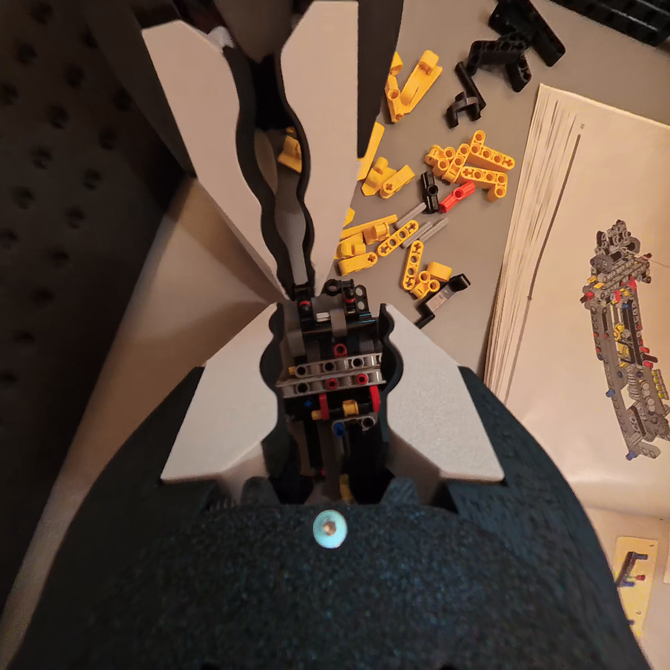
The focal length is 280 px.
The depth of the lego assembly seen at (330, 377) is 149 mm.
Looking through the camera, the open instruction book seen at (598, 326) is about 191 mm away.
Measured in 3D, the distance from the open instruction book seen at (598, 326) to the lego assembly seen at (330, 377) is 189 mm.
Pixel (493, 467) sits 63 mm from the camera.
